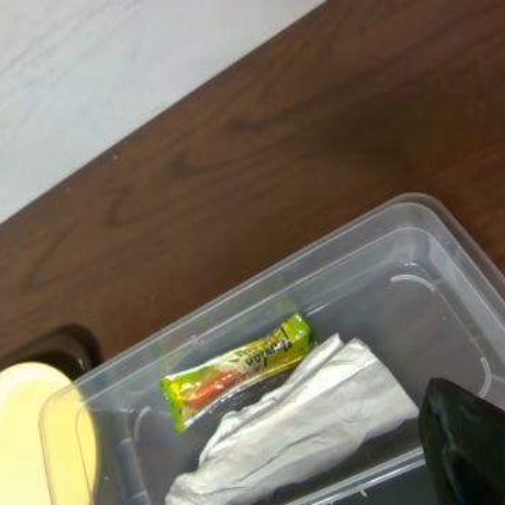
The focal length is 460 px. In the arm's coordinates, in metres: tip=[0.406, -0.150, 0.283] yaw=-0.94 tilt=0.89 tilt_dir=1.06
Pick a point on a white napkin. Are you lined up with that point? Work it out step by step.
White napkin: pixel (341, 401)
Spot straight below the gripper: (365, 418)
Gap right in the image ≈ -0.014 m
Gap up in the image ≈ 0.011 m
Image right, in the arm's axes = (cos(yaw), sin(yaw)) = (cos(-0.94), sin(-0.94)) = (0.590, -0.808)
Image up, in the arm's axes = (-sin(yaw), cos(yaw)) = (0.808, 0.590)
Move = gap right · image right + gap up · image up = -0.014 · (0.590, -0.808) + 0.011 · (0.808, 0.590) = (0.001, 0.018) m
Target = tip + move = (0.406, -0.150) + (0.001, 0.018) = (0.407, -0.132) m
Length of the move = √(0.001² + 0.018²) = 0.018 m
Lined up (within 0.02 m)? 0.018 < 0.02, so yes
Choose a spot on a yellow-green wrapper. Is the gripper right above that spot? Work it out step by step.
Yellow-green wrapper: pixel (264, 358)
Spot straight below the gripper: (365, 418)
Gap right in the image ≈ -0.069 m
Gap up in the image ≈ 0.044 m
Image right, in the arm's axes = (cos(yaw), sin(yaw)) = (cos(-0.94), sin(-0.94)) = (0.590, -0.808)
Image up, in the arm's axes = (-sin(yaw), cos(yaw)) = (0.808, 0.590)
Move = gap right · image right + gap up · image up = -0.069 · (0.590, -0.808) + 0.044 · (0.808, 0.590) = (-0.005, 0.082) m
Target = tip + move = (0.406, -0.150) + (-0.005, 0.082) = (0.401, -0.068) m
Length of the move = √((-0.005)² + 0.082²) = 0.082 m
Lined up (within 0.02 m)? 0.082 ≥ 0.02, so no
